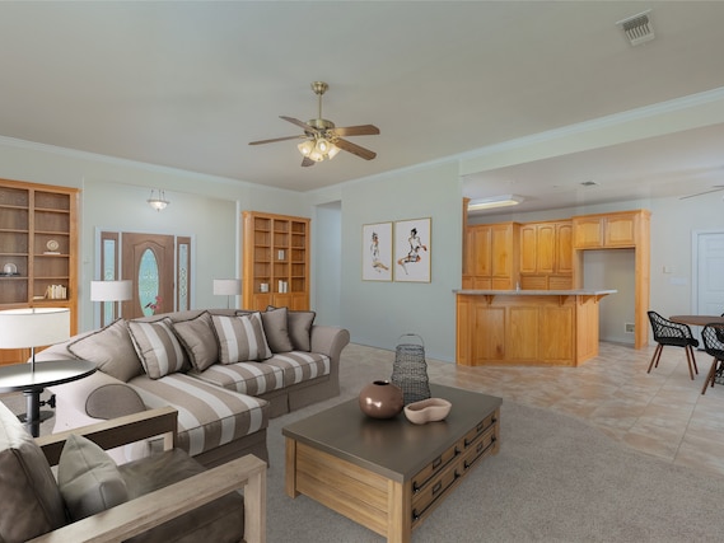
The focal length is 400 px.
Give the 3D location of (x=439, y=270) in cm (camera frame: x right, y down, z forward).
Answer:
(111, -2, 566)

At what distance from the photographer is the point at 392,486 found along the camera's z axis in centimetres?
175

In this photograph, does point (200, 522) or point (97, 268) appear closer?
point (200, 522)

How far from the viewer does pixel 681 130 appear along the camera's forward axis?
11.9ft

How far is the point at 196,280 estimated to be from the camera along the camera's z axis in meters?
7.83

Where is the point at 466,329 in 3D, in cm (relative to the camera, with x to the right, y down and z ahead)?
(140, 79, 534)

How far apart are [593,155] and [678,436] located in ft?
9.47

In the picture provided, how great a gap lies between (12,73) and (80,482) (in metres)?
3.57

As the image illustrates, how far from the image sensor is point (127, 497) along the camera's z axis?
48.5 inches

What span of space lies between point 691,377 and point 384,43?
5.08m

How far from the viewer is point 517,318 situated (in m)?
5.35

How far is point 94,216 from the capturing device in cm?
671

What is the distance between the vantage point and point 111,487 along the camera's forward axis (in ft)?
3.88

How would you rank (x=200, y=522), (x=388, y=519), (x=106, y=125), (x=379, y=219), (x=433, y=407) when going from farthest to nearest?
(x=379, y=219) → (x=106, y=125) → (x=433, y=407) → (x=388, y=519) → (x=200, y=522)

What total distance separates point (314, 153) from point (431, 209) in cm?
282

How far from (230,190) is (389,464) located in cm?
596

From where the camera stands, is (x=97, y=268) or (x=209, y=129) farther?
(x=97, y=268)

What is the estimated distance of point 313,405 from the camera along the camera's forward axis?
365 cm

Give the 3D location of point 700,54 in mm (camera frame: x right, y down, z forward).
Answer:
(2418, -1555, 2842)

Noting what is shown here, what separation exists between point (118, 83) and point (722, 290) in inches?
336

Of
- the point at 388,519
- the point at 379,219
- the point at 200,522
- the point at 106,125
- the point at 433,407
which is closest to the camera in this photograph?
the point at 200,522

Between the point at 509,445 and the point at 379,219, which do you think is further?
the point at 379,219

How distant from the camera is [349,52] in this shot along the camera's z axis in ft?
9.37
